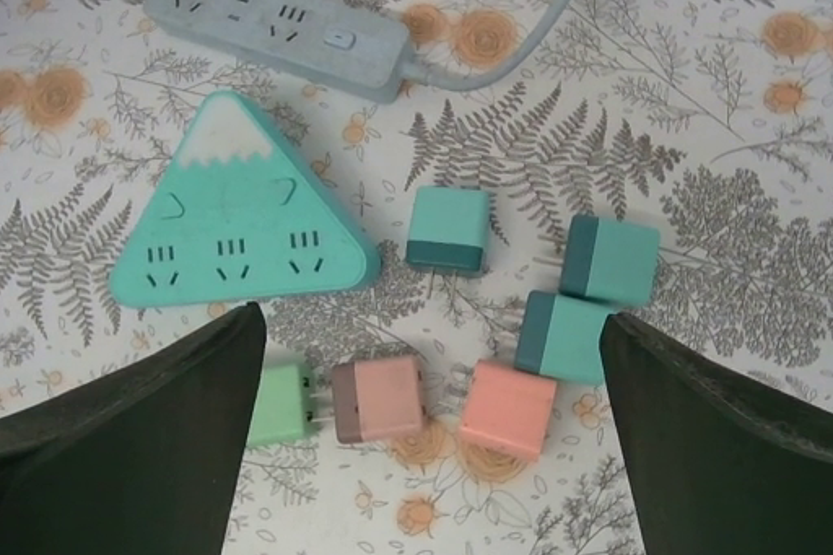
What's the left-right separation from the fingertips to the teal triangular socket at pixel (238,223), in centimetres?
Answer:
left by 10.9 centimetres
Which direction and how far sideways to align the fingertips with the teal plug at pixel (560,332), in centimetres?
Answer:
right by 6.2 centimetres
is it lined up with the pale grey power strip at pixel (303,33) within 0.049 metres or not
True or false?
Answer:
false
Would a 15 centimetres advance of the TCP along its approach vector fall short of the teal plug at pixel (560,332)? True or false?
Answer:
false
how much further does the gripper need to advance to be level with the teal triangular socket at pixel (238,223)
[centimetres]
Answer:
15.1 centimetres
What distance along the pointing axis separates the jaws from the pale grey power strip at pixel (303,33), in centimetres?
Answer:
25.8 centimetres
